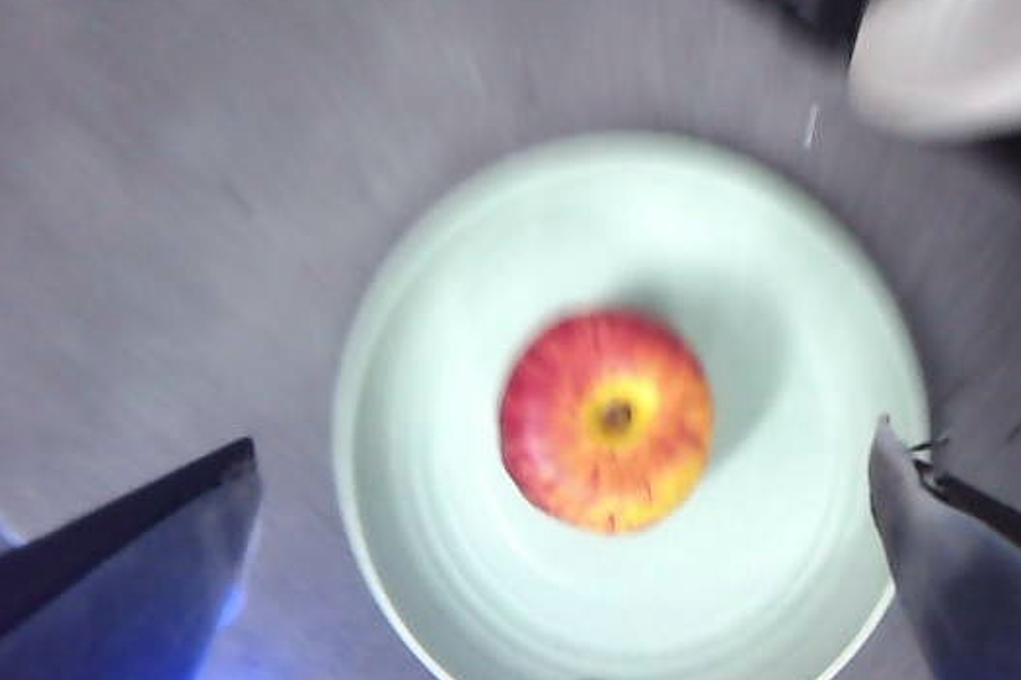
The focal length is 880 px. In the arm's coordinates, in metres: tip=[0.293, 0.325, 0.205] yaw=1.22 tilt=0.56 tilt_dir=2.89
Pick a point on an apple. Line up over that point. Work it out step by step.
Apple: pixel (605, 414)
Going straight down, the gripper lands at: (597, 462)
Offset right in the picture ≈ 0.002 m
Offset up in the picture ≈ 0.014 m
Picture right, in the arm's axes = (cos(yaw), sin(yaw)) = (cos(1.22), sin(1.22)) = (0.344, 0.939)
Picture up, in the arm's axes = (-sin(yaw), cos(yaw)) = (-0.939, 0.344)
Move = offset right × picture right + offset up × picture up = 0.002 × (0.344, 0.939) + 0.014 × (-0.939, 0.344) = (-0.012, 0.007) m
Goal = tip + move = (0.293, 0.325) + (-0.012, 0.007) = (0.281, 0.332) m
Distance to move = √((-0.012)² + 0.007²) = 0.014 m
Already lined up (within 0.02 m)? 0.014 < 0.02, so yes
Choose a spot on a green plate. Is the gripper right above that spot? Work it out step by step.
Green plate: pixel (718, 614)
Going straight down, the gripper lands at: (597, 462)
Offset right in the picture ≈ 0.040 m
Offset up in the picture ≈ -0.052 m
Picture right, in the arm's axes = (cos(yaw), sin(yaw)) = (cos(1.22), sin(1.22)) = (0.344, 0.939)
Picture up, in the arm's axes = (-sin(yaw), cos(yaw)) = (-0.939, 0.344)
Move = offset right × picture right + offset up × picture up = 0.040 × (0.344, 0.939) + (-0.052) × (-0.939, 0.344) = (0.063, 0.020) m
Goal = tip + move = (0.293, 0.325) + (0.063, 0.020) = (0.356, 0.345) m
Distance to move = √(0.063² + 0.020²) = 0.066 m
Lined up (within 0.02 m)? 0.066 ≥ 0.02, so no
